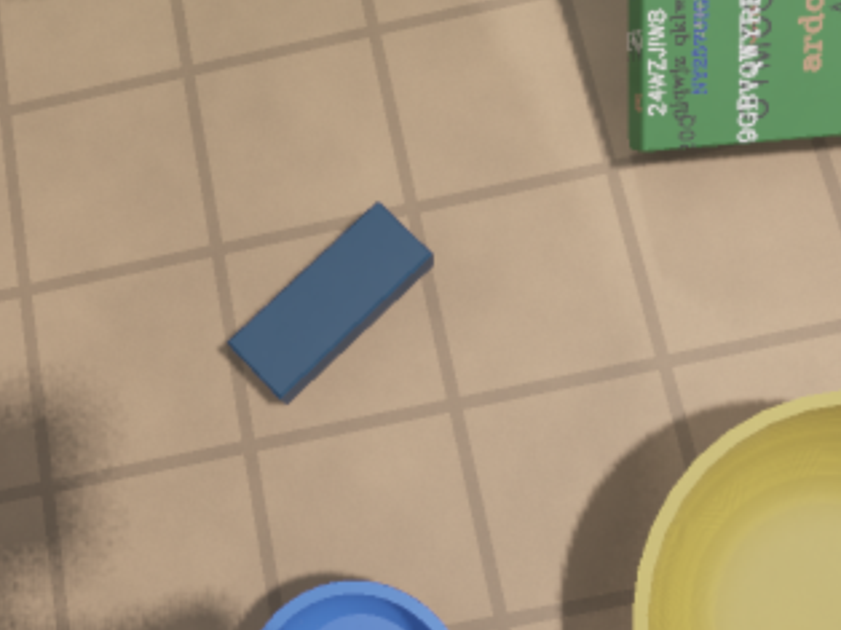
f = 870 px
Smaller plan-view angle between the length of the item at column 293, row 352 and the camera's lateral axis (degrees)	44
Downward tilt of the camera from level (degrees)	77
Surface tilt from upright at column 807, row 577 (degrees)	90
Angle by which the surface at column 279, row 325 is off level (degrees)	0
